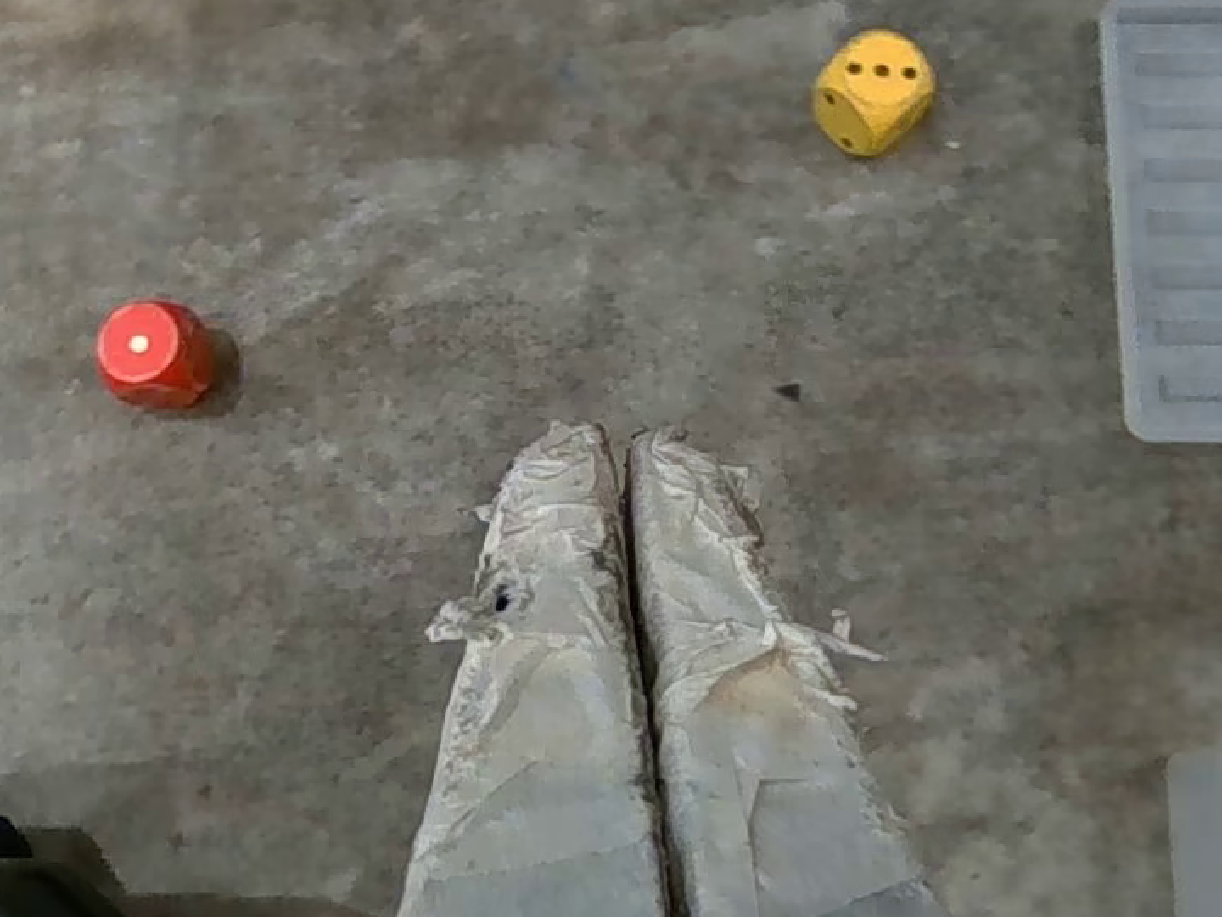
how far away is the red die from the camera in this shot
61.2 cm
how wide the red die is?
6.5 cm
